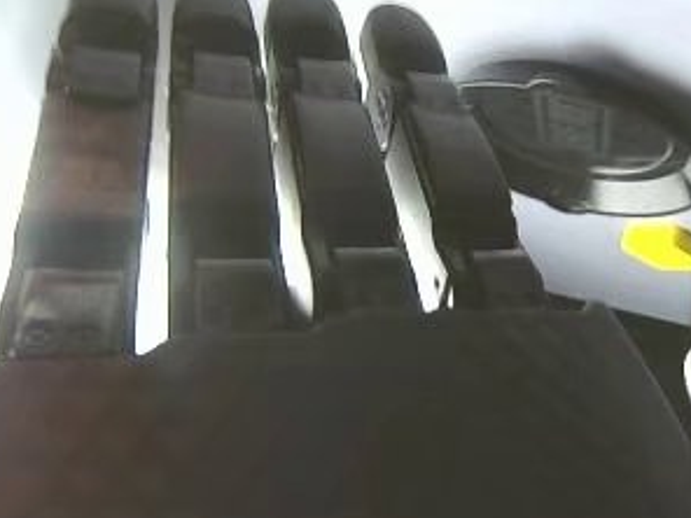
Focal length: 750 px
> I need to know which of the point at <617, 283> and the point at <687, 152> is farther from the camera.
point at <617, 283>
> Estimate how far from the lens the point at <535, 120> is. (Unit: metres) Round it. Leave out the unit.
0.39
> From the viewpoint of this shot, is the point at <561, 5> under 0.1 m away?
no
